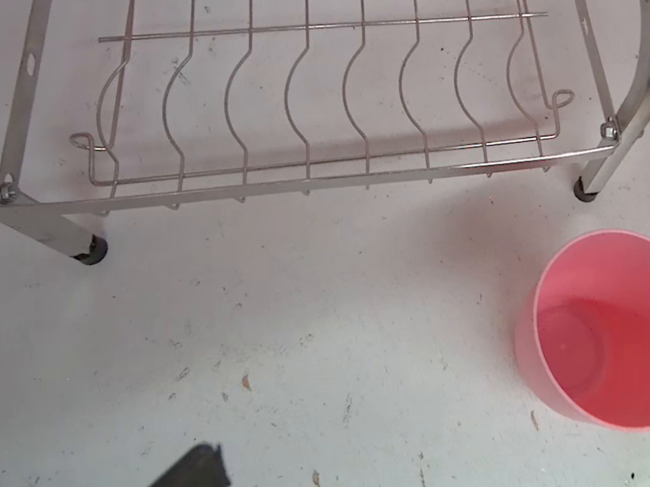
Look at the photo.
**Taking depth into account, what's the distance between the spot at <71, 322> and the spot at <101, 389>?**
It's about 1.6 inches.

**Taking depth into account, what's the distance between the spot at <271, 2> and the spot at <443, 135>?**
It's about 6.3 inches.

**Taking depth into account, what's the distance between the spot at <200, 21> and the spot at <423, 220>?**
It's about 8.3 inches.

